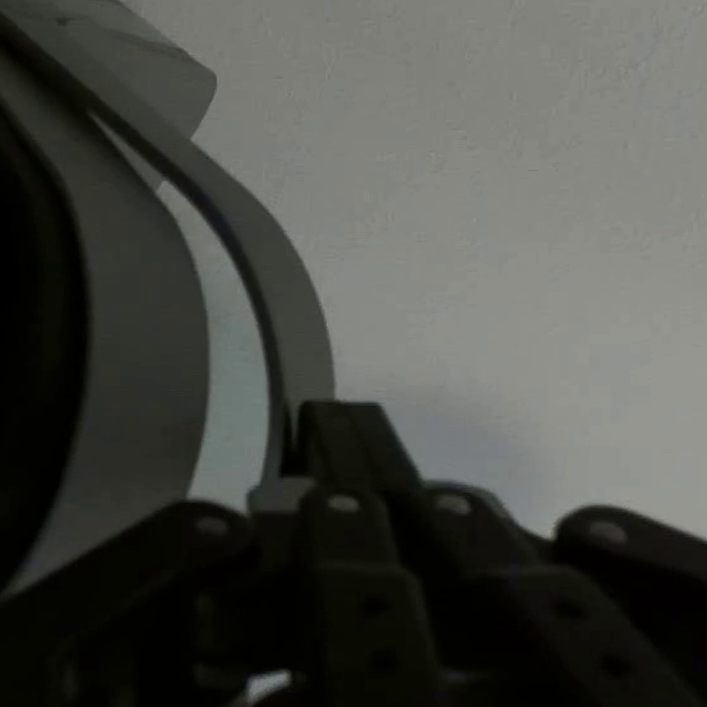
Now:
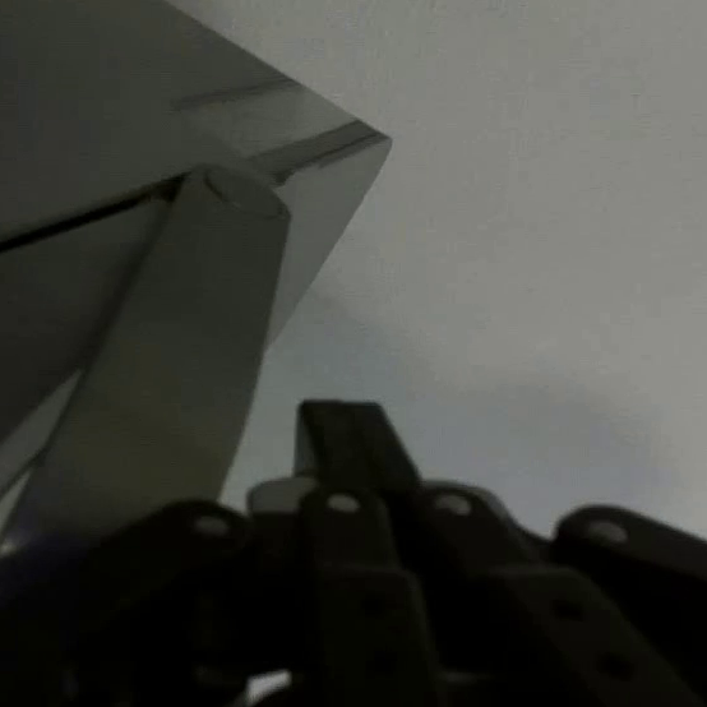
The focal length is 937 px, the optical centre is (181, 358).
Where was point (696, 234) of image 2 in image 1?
[565, 268]
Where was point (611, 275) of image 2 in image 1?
[484, 302]
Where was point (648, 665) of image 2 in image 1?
on the gripper
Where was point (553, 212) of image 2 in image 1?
[433, 234]
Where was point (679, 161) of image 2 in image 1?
[554, 194]
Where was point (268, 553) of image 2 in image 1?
on the gripper
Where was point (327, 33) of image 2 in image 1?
[235, 35]
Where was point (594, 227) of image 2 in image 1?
[470, 253]
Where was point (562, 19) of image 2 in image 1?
[457, 44]
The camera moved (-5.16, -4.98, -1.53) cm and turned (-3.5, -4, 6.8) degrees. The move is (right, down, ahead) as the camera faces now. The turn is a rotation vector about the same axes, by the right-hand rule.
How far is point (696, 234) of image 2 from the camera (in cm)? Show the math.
In image 1: (565, 268)
Lens distortion: small
With the camera's turn undone = (565, 268) rotated by (3.5, 4, -6.8) degrees = (630, 155)
Disparity in y = 155 - 234 = -79 px
Pixels from centre = 155 - 358 = -203 px
Depth = (focal length * move down - pixels from centre * move ahead) / disparity = (937 * (-4.98) - (-203) * (-1.53)) / (-79) = (-4666.26 - 310.59) / (-79) = -4976.85 / (-79) = 63.0 cm
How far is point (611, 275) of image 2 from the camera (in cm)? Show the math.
In image 1: (484, 302)
Lens distortion: small
With the camera's turn undone = (484, 302) rotated by (3.5, 4, -6.8) degrees = (548, 202)
Disparity in y = 202 - 275 = -73 px
Pixels from centre = 202 - 358 = -156 px
Depth = (focal length * move down - pixels from centre * move ahead) / disparity = (937 * (-4.98) - (-156) * (-1.53)) / (-73) = (-4666.26 - 238.68) / (-73) = -4904.94 / (-73) = 67.2 cm
